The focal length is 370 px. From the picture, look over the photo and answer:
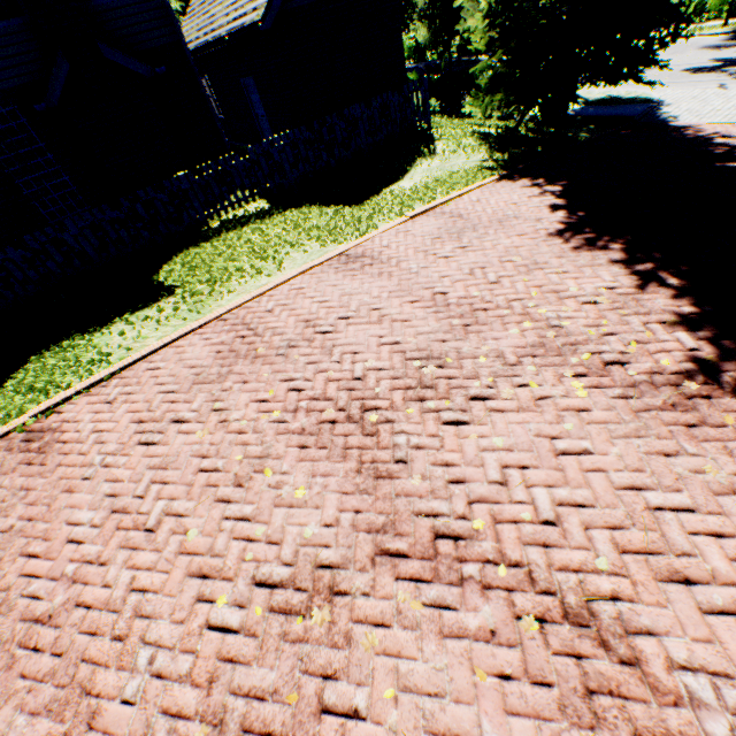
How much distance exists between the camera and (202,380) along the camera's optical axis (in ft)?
16.9

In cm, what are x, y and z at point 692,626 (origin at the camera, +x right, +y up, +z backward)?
(204, -162, -231)

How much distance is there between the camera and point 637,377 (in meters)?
3.78

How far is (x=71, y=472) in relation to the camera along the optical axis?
4.39 metres

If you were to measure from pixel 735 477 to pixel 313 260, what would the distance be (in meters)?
6.69

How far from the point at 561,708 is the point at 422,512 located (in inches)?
56.2

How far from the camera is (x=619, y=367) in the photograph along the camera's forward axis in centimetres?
392

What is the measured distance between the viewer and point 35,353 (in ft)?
21.4

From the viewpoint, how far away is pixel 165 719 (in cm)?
250

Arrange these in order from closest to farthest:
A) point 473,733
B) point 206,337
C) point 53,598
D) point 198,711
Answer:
1. point 473,733
2. point 198,711
3. point 53,598
4. point 206,337

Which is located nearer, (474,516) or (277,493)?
(474,516)

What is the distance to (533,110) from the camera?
1388cm

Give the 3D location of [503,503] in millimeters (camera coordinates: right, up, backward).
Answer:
(1135, -1135, -3092)

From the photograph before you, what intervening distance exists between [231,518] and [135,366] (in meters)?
3.59

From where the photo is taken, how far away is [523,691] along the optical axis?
2240 millimetres

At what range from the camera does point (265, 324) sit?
5891mm

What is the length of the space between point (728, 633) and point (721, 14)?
31784 millimetres

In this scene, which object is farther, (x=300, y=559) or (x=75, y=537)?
(x=75, y=537)

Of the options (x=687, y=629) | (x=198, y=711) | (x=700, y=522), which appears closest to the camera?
(x=687, y=629)

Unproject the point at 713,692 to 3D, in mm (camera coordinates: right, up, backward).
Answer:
(1957, -1840, -2084)

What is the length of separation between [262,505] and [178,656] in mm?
1214

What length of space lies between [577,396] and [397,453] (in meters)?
1.93

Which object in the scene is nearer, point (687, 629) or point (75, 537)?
point (687, 629)
